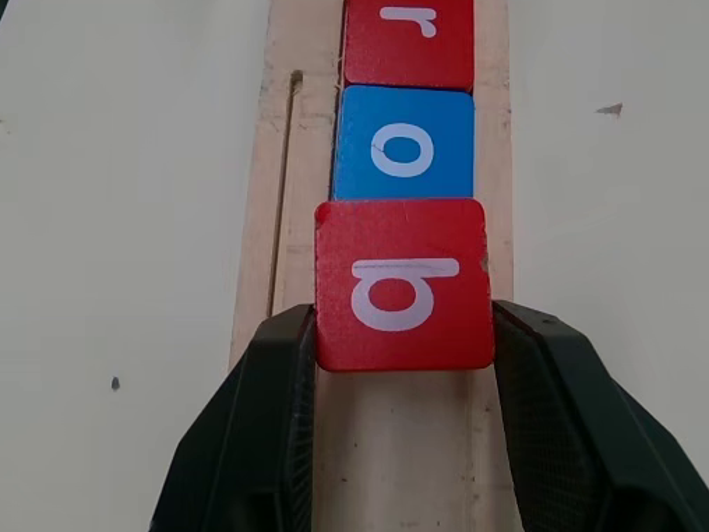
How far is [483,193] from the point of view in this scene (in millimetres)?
137

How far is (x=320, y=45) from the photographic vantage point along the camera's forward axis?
0.14 metres

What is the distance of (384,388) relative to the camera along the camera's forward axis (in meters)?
0.12

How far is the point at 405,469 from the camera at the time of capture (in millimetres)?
117

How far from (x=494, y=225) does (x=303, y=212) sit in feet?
0.15

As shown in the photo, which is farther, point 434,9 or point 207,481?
point 434,9

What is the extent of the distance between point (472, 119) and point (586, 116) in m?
0.04

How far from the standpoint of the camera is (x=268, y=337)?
0.273ft

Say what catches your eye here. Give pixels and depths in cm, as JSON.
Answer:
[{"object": "wooden tray", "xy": [263, 186], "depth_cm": 13.6}]

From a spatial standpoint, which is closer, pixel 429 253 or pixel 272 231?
pixel 429 253

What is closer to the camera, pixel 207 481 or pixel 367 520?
pixel 207 481

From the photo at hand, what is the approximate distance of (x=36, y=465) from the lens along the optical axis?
12.2 cm

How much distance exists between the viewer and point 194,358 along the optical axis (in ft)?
0.42

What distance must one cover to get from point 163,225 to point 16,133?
1.96 inches

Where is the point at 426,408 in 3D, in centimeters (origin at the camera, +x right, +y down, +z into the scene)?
(1.5, 3.1, 11.8)

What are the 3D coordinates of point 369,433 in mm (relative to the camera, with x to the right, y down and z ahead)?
(3, 36, 117)

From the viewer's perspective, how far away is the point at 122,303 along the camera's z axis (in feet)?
0.43
